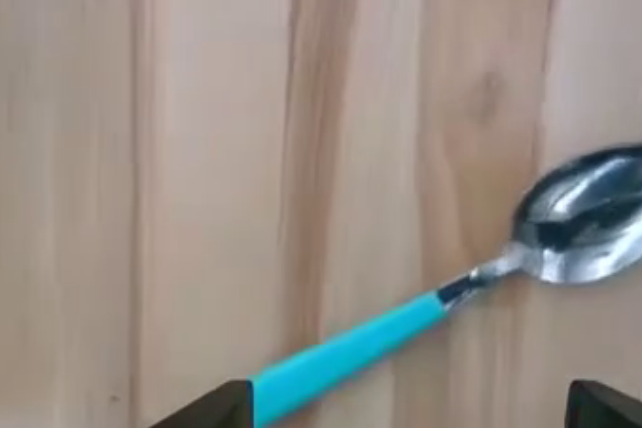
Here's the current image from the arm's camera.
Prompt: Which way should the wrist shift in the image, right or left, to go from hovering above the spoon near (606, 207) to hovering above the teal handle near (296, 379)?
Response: Left

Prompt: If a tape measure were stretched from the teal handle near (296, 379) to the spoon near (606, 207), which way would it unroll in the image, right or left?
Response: Right

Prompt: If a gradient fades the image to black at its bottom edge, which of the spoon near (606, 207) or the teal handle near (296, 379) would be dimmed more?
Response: The teal handle

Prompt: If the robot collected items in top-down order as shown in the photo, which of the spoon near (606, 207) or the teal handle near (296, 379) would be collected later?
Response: The teal handle

